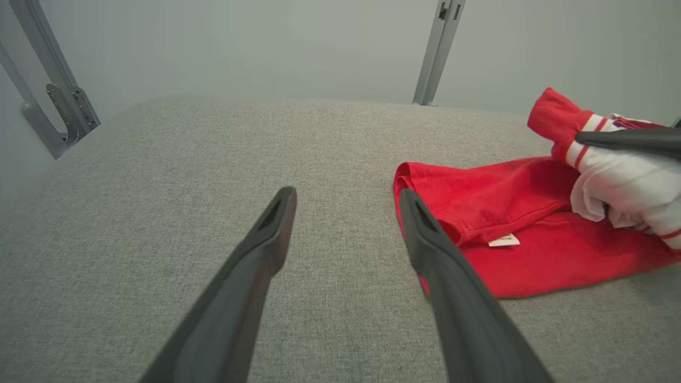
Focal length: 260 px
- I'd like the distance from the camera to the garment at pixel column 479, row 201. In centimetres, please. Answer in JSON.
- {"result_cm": 22.3}
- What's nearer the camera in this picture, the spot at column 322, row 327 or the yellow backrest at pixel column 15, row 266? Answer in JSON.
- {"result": null}
